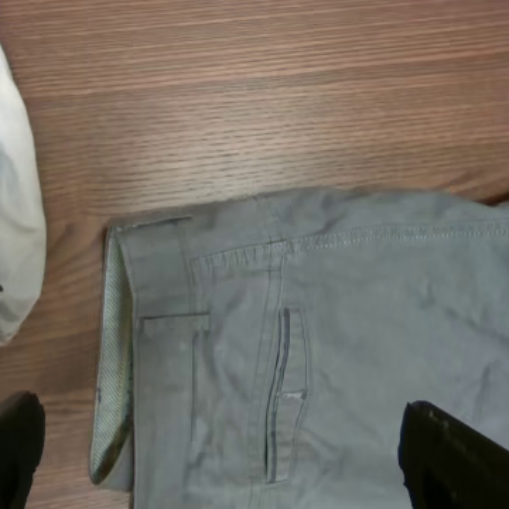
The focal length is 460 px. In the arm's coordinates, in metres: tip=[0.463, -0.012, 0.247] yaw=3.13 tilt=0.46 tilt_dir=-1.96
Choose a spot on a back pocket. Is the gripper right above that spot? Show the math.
Back pocket: at (290, 376)
Spot straight below the gripper: (162, 289)
Offset right in the picture: about 0.100 m
Offset up in the picture: about -0.068 m
Picture right, in the arm's axes = (cos(yaw), sin(yaw)) = (cos(3.13), sin(3.13)) = (-1.000, 0.012)
Picture up, in the arm's axes = (-sin(yaw), cos(yaw)) = (-0.012, -1.000)
Move = offset right * picture right + offset up * picture up = 0.100 * (-1.000, 0.012) + (-0.068) * (-0.012, -1.000) = (-0.099, 0.069) m
New position = tip + move = (0.463, -0.012) + (-0.099, 0.069) = (0.364, 0.057) m
Length of the move = sqrt((-0.099)^2 + 0.069^2) = 0.121 m
Lined up (within 0.02 m)? 0.121 >= 0.02, so no
